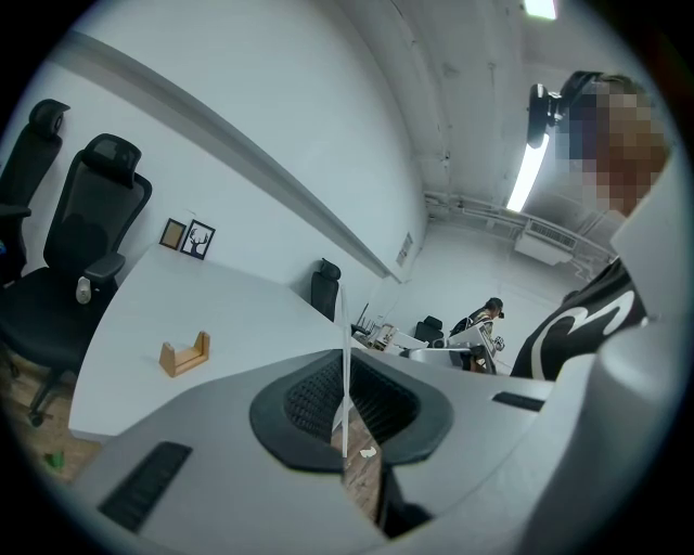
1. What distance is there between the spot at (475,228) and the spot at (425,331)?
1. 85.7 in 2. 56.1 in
1
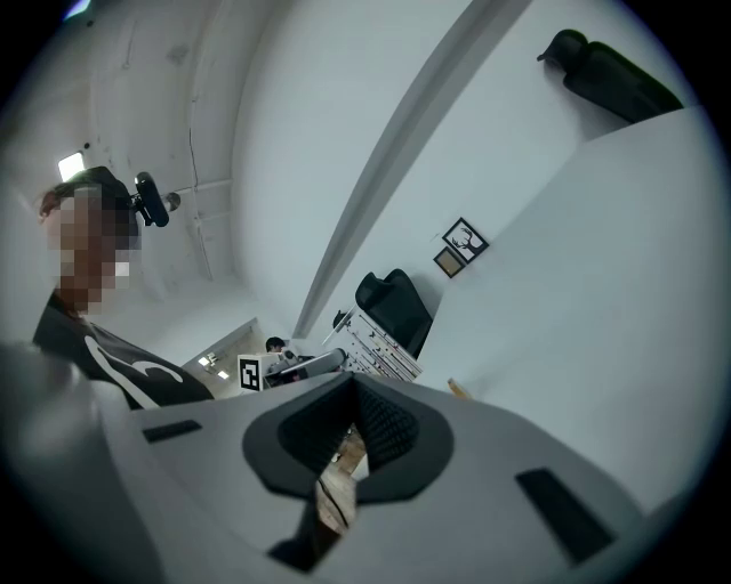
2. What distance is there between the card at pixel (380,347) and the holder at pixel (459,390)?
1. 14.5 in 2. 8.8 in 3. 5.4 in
3
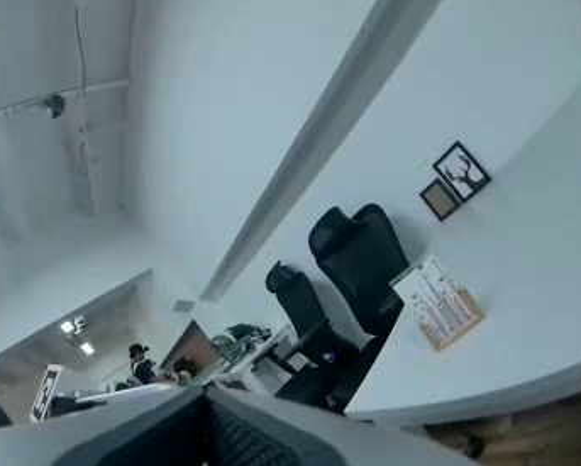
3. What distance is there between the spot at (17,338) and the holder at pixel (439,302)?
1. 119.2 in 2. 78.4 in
1
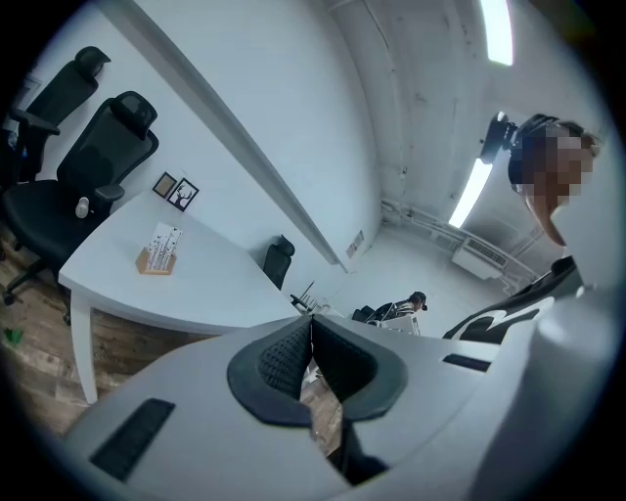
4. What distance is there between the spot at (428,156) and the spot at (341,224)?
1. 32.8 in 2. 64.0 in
2
